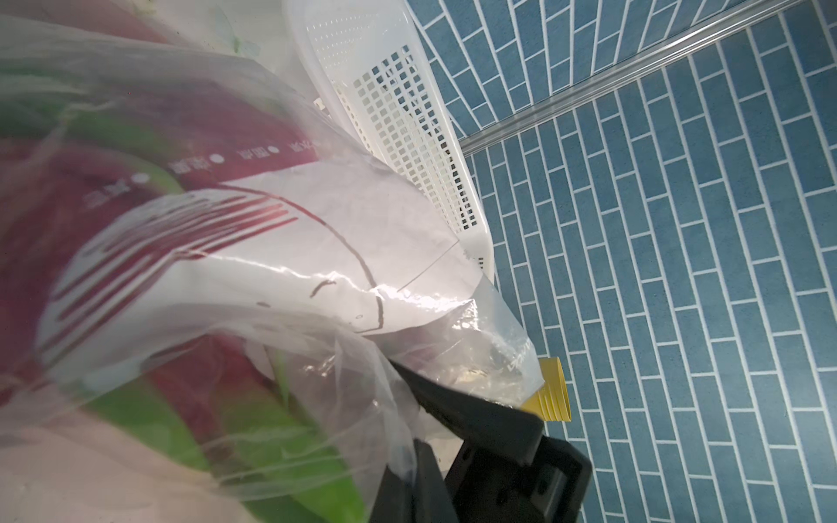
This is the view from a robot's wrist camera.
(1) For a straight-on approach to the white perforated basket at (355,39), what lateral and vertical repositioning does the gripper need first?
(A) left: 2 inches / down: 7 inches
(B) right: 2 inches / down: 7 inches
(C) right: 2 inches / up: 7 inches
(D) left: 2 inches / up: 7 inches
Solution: (D) left: 2 inches / up: 7 inches
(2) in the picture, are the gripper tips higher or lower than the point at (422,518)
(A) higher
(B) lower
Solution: (A) higher
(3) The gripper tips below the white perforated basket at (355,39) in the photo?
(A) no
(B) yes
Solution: (B) yes
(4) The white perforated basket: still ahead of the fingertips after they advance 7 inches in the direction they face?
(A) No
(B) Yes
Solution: (B) Yes
